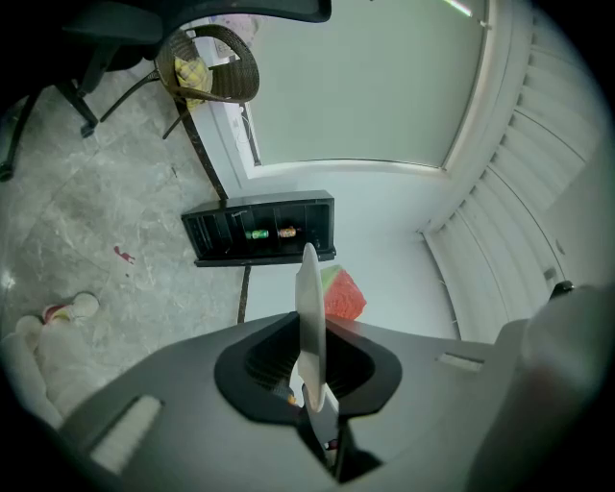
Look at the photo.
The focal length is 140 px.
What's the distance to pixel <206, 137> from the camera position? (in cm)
approximately 82.5 centimetres
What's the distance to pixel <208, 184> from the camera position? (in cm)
approximately 111.4 centimetres
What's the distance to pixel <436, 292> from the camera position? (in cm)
approximately 157.2 centimetres
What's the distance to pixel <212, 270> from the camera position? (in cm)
approximately 117.7 centimetres
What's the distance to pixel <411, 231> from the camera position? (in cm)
approximately 200.9 centimetres
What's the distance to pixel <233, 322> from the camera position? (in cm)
approximately 142.5 centimetres
